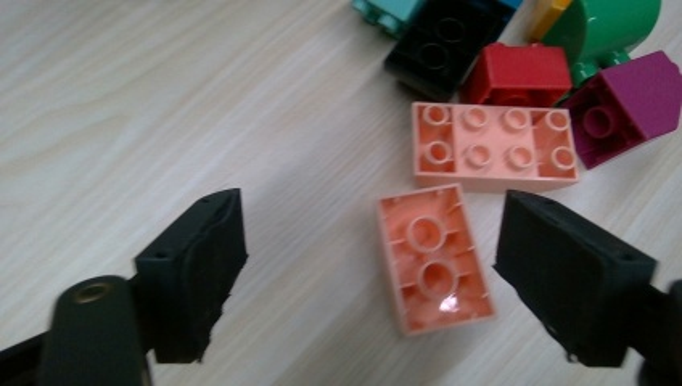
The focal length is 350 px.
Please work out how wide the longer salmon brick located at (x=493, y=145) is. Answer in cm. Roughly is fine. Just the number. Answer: 3
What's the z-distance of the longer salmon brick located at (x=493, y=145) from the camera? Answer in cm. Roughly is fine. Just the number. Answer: 14
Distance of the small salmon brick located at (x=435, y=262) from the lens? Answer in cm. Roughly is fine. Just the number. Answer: 13
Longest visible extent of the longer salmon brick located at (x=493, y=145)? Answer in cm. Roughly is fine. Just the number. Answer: 6
